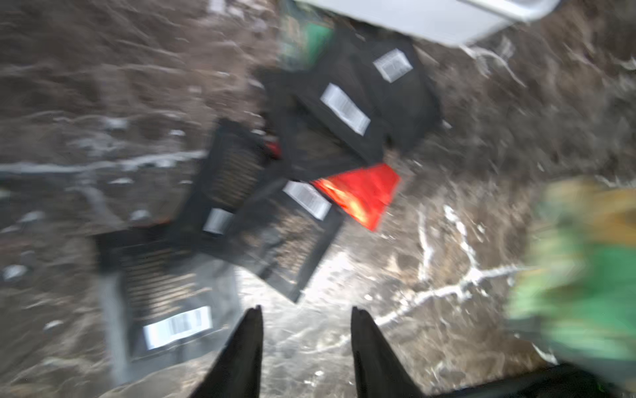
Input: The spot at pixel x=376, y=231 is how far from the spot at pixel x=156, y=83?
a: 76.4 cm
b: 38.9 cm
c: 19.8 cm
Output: c
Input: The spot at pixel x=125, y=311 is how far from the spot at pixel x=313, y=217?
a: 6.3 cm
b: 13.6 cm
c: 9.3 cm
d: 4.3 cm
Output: b
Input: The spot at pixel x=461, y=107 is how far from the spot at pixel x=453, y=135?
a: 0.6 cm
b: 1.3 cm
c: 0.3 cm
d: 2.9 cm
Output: d
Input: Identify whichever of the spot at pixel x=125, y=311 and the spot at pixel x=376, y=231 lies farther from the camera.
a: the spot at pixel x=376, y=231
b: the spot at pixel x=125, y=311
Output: a
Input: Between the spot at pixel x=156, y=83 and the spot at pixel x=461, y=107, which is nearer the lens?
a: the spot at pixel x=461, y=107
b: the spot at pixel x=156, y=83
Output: b
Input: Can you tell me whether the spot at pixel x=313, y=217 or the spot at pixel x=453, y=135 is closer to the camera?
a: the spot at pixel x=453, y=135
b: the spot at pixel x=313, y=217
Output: b
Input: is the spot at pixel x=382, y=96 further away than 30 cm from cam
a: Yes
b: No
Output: b
